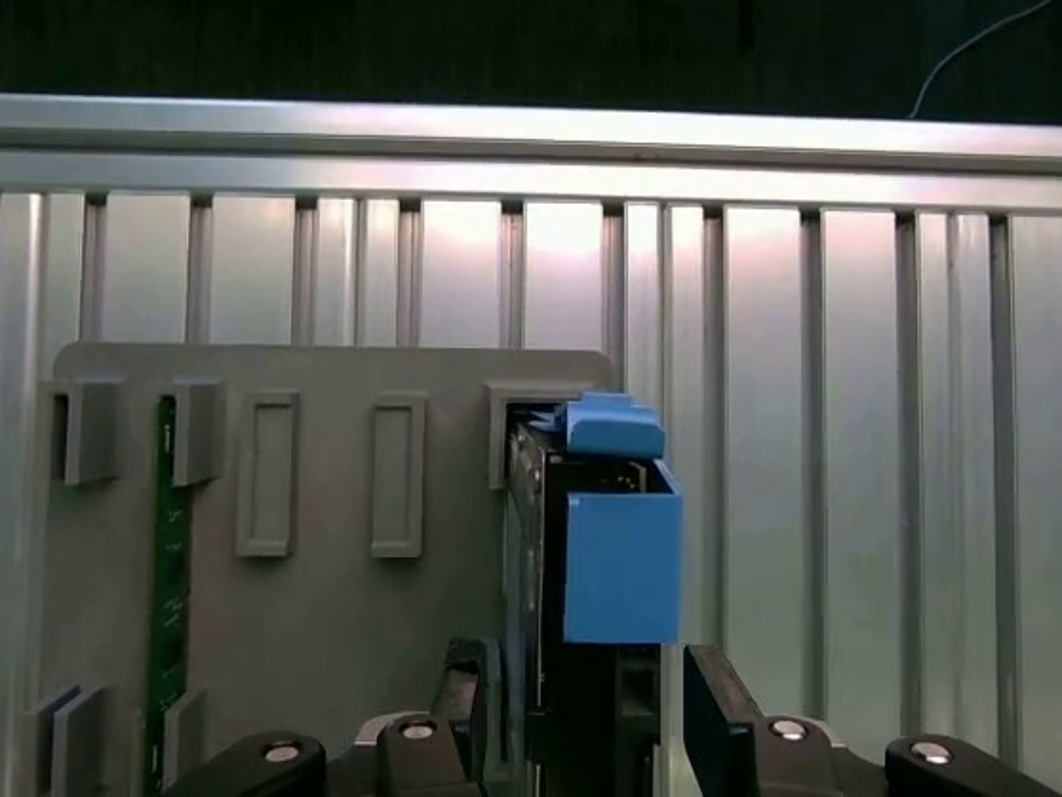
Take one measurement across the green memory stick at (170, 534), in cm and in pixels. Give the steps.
True size ≈ 11.6 cm
Opposite edges: (164, 752), (175, 404)
Size in pixels = sqrt((175 - 164)^2 + (752 - 404)^2) = 348 px
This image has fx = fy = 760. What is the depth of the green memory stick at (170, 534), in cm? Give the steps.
Distance = focal length * true size / size in pixels = 760 * 11.6 / 348 = 25.3 cm
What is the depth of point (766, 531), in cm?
29.3
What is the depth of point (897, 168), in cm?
30.6
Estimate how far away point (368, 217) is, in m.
0.289
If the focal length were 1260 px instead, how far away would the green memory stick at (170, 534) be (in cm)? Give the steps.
Distance = focal length * true size / size in pixels = 1260 * 11.6 / 348 = 42.0 cm
